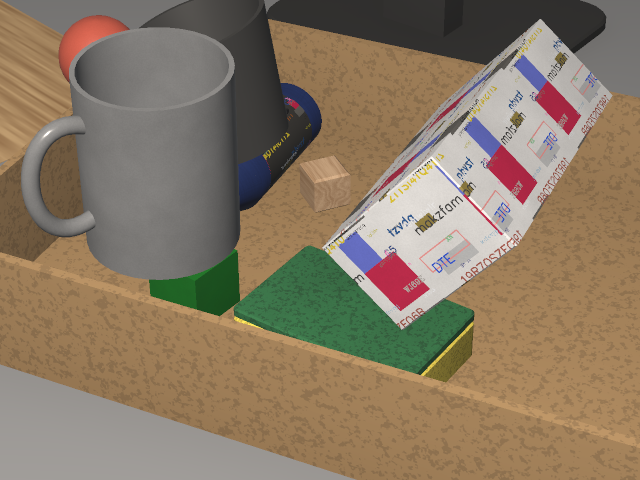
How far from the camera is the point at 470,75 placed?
96.2 centimetres

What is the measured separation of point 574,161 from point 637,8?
27.2cm

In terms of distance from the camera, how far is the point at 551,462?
2.303ft

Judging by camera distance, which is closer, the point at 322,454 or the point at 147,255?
the point at 322,454

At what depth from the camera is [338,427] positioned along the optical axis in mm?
751

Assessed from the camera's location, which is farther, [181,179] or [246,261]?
[246,261]

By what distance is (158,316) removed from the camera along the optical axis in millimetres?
765

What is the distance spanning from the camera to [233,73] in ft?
2.639

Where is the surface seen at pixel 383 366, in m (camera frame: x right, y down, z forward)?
(0.030, 0.060, 0.722)

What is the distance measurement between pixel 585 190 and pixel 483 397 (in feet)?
0.990

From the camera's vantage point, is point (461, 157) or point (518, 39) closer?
point (461, 157)

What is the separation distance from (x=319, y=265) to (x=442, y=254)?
106 mm

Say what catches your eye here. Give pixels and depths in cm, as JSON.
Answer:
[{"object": "cube", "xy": [325, 183], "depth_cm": 94.3}, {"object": "box", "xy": [470, 177], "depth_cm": 75.6}]

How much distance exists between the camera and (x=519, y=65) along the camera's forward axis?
83.8 centimetres

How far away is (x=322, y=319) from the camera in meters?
0.816

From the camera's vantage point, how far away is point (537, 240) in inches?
36.54

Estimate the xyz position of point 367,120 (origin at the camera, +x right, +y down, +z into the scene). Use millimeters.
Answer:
(32, -79, 1016)

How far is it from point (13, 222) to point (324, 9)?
1.227ft
